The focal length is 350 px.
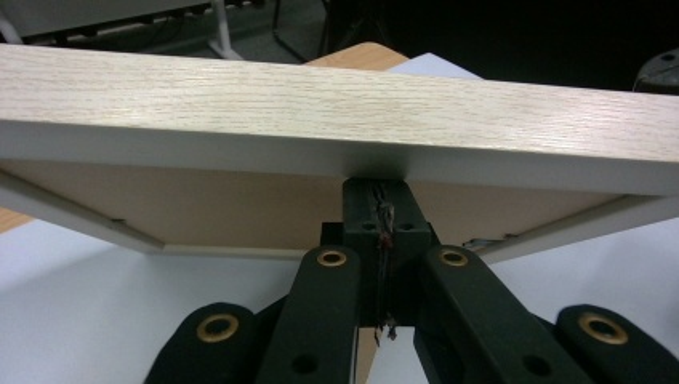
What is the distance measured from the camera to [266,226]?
0.210 metres

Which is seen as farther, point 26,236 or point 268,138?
point 26,236

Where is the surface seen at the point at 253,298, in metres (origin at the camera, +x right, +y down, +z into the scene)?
(-0.059, 0.073, 0.238)

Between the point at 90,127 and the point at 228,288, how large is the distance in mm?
182

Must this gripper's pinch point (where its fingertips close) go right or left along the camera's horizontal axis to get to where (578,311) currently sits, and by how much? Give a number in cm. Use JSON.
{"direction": "right", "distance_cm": 3.0}

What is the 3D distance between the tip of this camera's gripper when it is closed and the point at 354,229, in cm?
3.6

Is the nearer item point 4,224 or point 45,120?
point 45,120

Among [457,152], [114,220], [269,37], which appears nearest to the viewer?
[457,152]

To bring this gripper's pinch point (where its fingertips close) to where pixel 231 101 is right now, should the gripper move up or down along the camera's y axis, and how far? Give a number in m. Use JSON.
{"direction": "up", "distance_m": 0.030}

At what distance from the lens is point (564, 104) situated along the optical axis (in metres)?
0.095

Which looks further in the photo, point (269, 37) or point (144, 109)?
point (269, 37)

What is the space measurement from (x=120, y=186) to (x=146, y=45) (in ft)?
6.128

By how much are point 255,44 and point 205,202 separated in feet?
5.992

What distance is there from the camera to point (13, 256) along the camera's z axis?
244mm

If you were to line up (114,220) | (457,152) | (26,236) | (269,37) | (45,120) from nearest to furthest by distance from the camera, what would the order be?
(45,120) < (457,152) < (114,220) < (26,236) < (269,37)

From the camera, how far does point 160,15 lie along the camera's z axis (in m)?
1.766

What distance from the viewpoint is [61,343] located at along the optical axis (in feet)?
0.688

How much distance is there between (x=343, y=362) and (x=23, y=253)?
0.303 meters

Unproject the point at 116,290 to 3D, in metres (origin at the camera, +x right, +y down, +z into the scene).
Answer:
(-0.152, 0.067, 0.234)

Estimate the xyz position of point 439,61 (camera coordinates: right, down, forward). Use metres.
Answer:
(0.143, -0.188, 0.497)

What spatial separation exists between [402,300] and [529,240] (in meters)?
0.157

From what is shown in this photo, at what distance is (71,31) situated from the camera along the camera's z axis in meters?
1.575

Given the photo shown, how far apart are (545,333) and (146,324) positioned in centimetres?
23.9

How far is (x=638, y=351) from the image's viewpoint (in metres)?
0.050

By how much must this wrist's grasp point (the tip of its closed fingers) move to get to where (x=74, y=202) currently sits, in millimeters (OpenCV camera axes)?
(-140, -3, 56)

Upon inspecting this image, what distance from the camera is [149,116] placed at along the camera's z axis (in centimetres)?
8.8

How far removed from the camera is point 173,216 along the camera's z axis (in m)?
0.197
